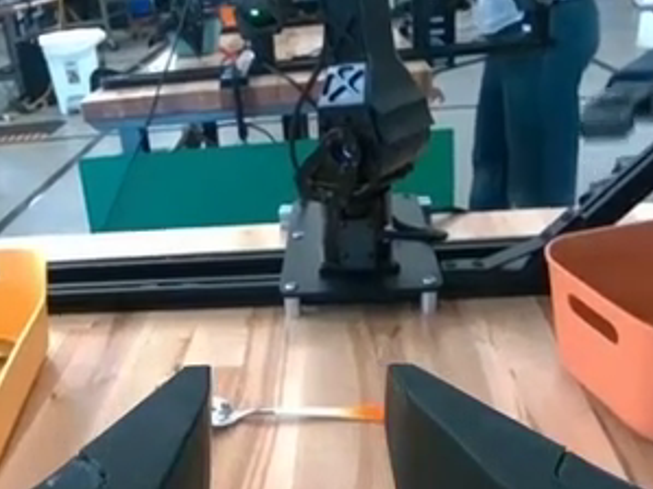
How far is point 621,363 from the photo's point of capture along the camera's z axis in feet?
1.308

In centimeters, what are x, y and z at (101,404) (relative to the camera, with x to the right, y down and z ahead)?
(-15.4, 11.0, 46.4)

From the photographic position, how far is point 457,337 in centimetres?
52.4

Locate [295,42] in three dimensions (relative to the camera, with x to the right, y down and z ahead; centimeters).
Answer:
(-8.0, -49.5, 176.8)

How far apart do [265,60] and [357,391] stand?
1.274m

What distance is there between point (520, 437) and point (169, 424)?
0.040 m

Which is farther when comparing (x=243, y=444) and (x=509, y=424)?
(x=243, y=444)

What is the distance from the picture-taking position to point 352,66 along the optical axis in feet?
1.729

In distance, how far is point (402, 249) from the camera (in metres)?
0.600

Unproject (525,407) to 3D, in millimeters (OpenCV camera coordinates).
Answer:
(119, 100, 443)

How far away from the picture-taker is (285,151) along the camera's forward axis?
150.1cm

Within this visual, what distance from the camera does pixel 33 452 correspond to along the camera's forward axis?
0.419m

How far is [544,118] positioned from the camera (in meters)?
1.635

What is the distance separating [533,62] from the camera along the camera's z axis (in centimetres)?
160.0

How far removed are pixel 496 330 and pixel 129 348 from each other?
0.274 metres

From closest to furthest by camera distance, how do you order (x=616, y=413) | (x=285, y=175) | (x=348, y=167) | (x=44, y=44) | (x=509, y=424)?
1. (x=509, y=424)
2. (x=616, y=413)
3. (x=348, y=167)
4. (x=285, y=175)
5. (x=44, y=44)

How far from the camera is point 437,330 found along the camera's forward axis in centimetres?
53.2

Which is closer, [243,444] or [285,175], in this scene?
[243,444]

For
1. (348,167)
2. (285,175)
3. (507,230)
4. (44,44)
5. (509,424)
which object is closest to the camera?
(509,424)

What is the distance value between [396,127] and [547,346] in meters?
0.186

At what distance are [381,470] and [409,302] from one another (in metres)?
0.198

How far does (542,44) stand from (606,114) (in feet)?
3.912

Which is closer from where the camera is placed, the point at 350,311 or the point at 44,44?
the point at 350,311
